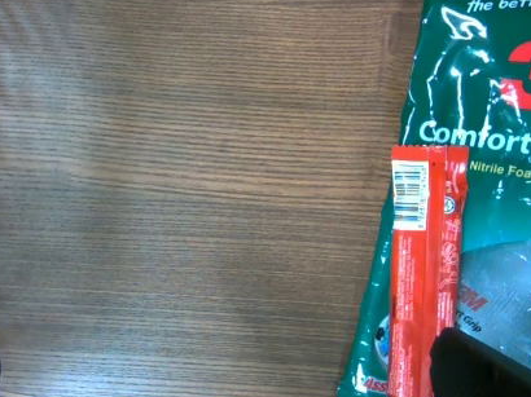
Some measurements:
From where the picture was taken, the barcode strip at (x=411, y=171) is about 19.3cm away.
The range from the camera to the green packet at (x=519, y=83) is 18.1cm.
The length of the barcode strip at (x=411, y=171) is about 3.1cm.
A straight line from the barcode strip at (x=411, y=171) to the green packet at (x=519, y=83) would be 5.8cm long.
